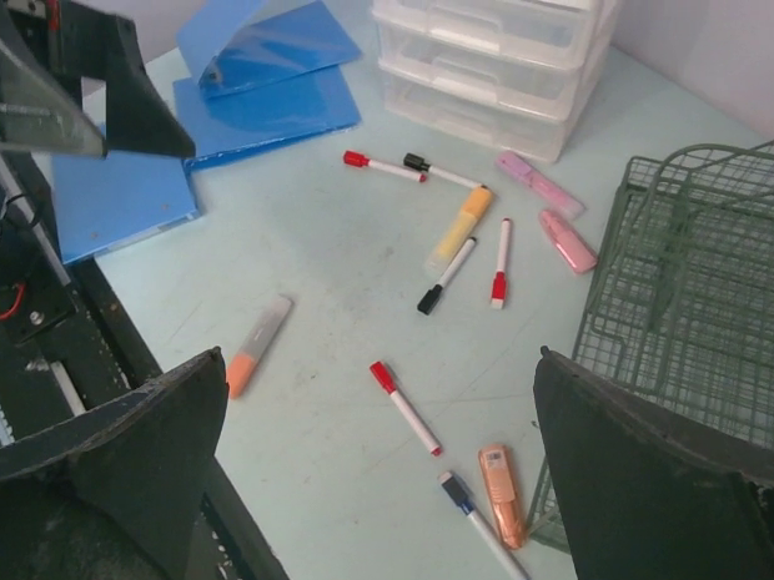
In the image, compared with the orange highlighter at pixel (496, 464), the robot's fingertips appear higher.
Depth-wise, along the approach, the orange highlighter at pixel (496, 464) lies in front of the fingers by 10.1 cm.
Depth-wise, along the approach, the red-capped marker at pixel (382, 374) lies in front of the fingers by 18.8 cm.
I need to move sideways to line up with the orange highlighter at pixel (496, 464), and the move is 9.8 cm right.
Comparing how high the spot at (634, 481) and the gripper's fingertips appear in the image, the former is lower.
